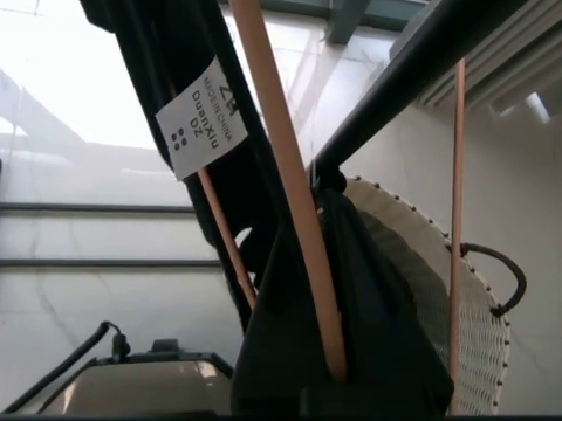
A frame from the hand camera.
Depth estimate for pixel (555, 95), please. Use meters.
1.092 meters.
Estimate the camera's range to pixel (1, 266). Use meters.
0.895 meters.
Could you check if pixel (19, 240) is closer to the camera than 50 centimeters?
No.
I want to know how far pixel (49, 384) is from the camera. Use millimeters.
882 millimeters.
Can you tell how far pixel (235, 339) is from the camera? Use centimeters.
97.2 centimeters.
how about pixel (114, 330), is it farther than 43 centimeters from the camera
Yes.
